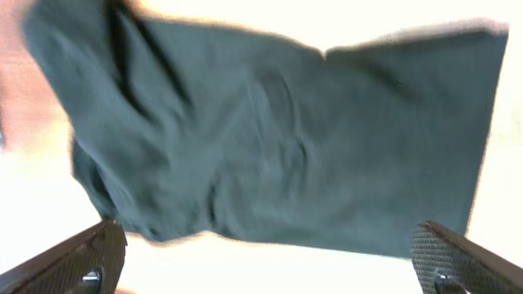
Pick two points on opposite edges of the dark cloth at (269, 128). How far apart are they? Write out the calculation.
Real span ≈ 36.5 cm
Edges: (61, 101), (481, 157)
Span in pixels = √((481 - 61)² + (157 - 101)²) = 424 px
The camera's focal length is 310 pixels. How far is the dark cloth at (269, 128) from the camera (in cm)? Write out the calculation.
Depth = focal length × real span / span in pixels = 310 × 36.5 / 424 = 26.7 cm
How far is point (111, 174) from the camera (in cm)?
31.9
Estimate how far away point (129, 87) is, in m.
0.29
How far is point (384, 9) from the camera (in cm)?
22.4
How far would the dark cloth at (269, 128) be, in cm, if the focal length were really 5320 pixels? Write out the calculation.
Depth = focal length × real span / span in pixels = 5320 × 36.5 / 424 = 458.0 cm
